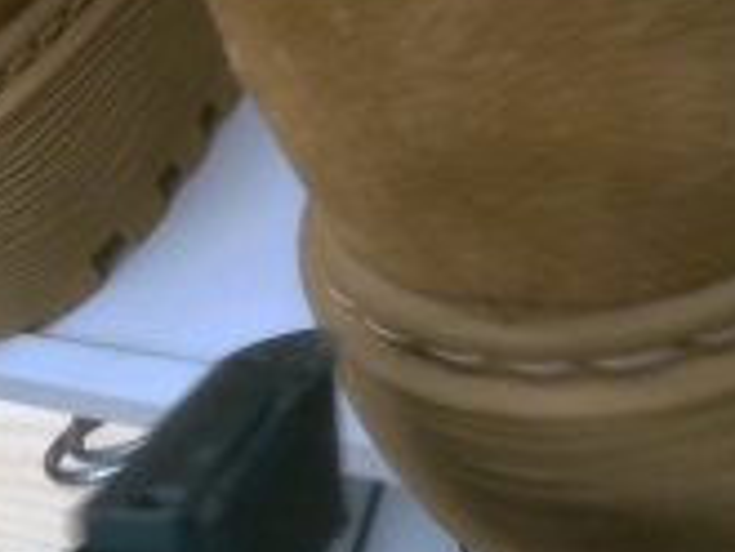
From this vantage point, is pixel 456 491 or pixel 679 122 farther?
pixel 456 491

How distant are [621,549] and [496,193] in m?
0.051

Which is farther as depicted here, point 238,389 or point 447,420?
point 447,420

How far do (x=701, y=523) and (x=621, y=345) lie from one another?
0.093ft

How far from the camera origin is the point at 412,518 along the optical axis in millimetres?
320

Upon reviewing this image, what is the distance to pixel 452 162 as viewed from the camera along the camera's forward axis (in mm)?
96

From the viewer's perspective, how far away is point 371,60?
9.3cm

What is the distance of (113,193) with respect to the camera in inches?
7.58

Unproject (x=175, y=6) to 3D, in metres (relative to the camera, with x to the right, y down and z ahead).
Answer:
(-0.035, -0.051, 0.199)

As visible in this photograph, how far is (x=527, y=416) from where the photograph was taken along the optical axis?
107mm

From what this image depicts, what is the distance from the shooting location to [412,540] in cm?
31.6

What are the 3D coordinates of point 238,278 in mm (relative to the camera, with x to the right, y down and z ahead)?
(-22, 1, 184)

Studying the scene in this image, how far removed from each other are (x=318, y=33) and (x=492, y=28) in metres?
0.017

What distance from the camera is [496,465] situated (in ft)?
0.375

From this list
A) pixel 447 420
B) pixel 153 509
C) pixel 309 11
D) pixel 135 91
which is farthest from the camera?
pixel 135 91

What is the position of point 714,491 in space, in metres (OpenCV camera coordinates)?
(0.041, 0.026, 0.109)

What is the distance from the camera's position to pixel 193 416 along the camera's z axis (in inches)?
3.33

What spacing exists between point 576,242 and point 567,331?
0.038 feet

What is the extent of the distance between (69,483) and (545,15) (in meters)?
0.355

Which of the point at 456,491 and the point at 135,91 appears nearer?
the point at 456,491

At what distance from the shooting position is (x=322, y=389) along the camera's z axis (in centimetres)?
9.1

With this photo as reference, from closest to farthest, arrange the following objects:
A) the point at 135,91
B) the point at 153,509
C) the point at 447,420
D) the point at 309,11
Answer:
the point at 153,509 < the point at 309,11 < the point at 447,420 < the point at 135,91

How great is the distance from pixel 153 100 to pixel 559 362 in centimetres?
11.7
